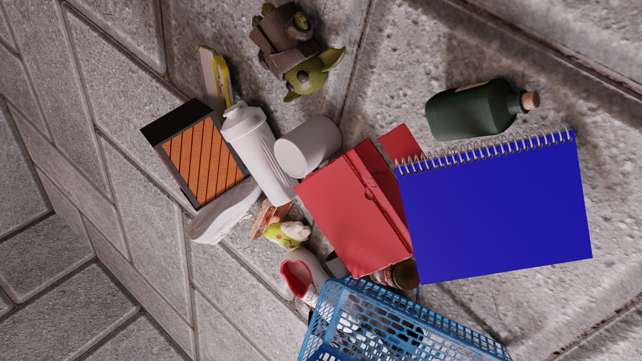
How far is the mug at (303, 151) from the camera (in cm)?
82.8
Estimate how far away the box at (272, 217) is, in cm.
107.7
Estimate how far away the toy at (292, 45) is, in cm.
73.7
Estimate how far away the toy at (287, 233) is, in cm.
106.6
